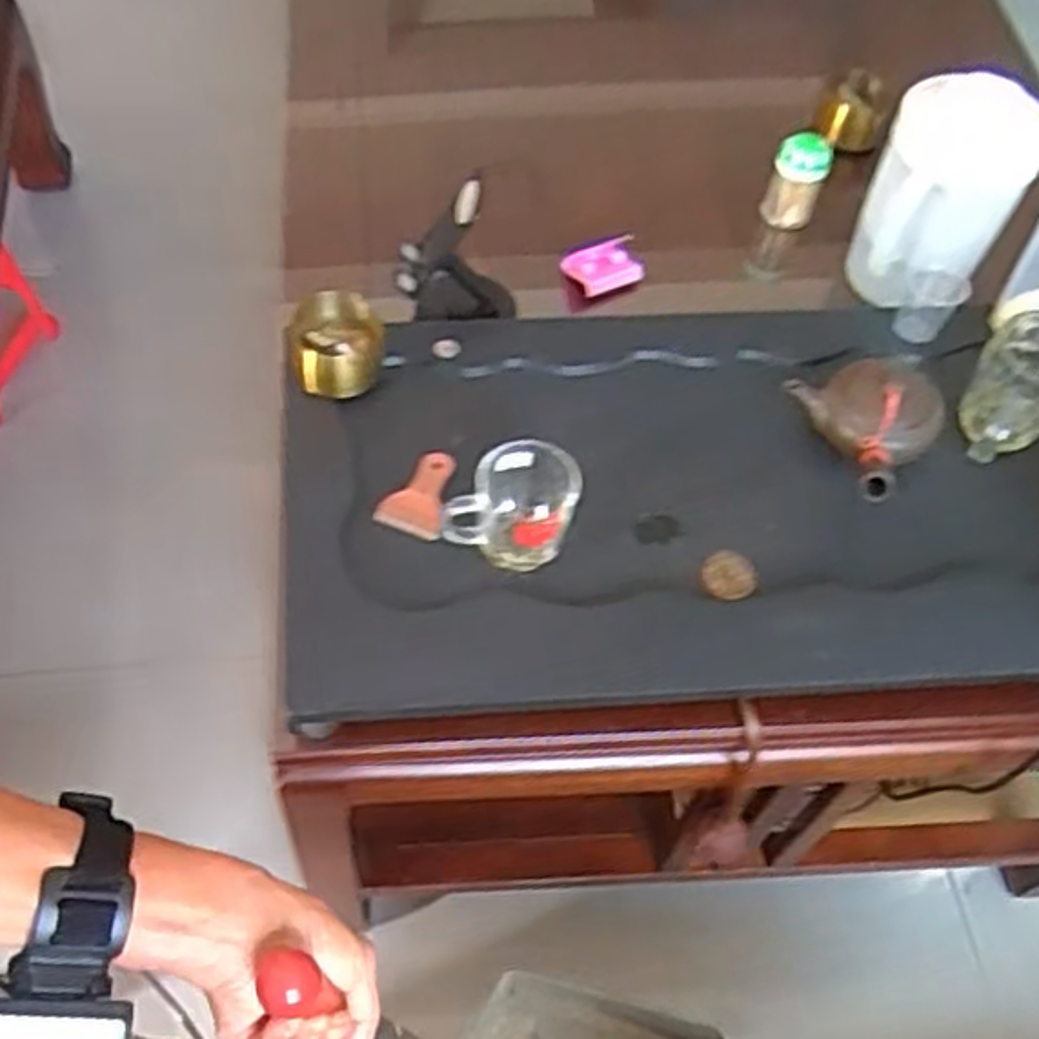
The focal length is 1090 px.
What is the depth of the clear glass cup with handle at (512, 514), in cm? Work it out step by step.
Endpoints: (554, 444), (492, 565)
Actual span ~ 10.2 cm
Span in pixels = sqrt((554 - 492)**2 + (565 - 444)**2) = 136 px
Distance from the camera = focal length * actual span / span in pixels = 1090 * 10.2 / 136 = 81.8 cm
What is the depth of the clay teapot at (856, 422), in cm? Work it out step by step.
Endpoints: (789, 379), (881, 500)
Actual span ~ 12.1 cm
Span in pixels = sqrt((881 - 789)**2 + (500 - 379)**2) = 152 px
Distance from the camera = focal length * actual span / span in pixels = 1090 * 12.1 / 152 = 86.8 cm
